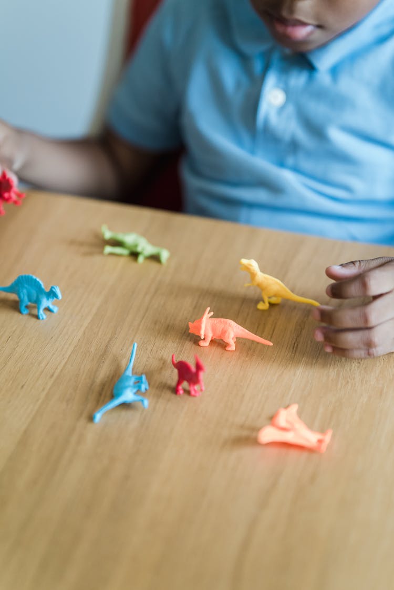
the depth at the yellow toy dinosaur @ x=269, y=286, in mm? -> 527 millimeters
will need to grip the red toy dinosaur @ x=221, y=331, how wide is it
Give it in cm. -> 2 centimeters
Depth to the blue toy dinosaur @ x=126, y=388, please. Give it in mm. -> 473 millimeters
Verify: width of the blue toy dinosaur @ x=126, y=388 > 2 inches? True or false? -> False
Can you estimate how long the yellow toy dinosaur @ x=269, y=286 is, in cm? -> 5 centimeters
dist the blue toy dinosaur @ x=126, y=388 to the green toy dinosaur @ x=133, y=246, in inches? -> 5 inches
